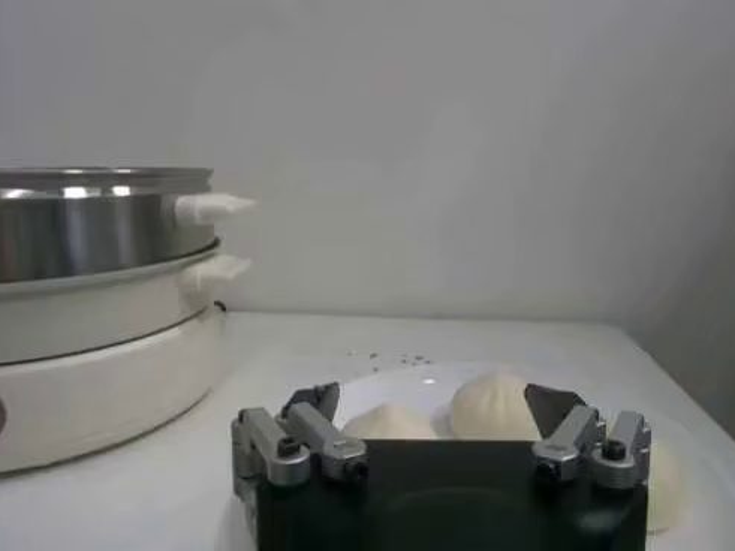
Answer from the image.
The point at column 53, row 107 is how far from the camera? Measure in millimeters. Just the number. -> 745
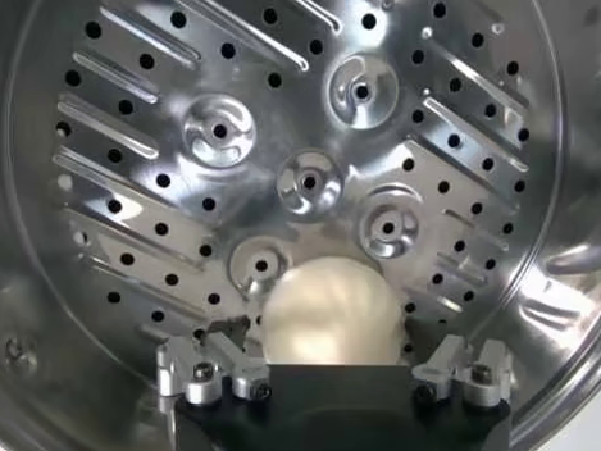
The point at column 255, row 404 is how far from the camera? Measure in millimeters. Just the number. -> 142
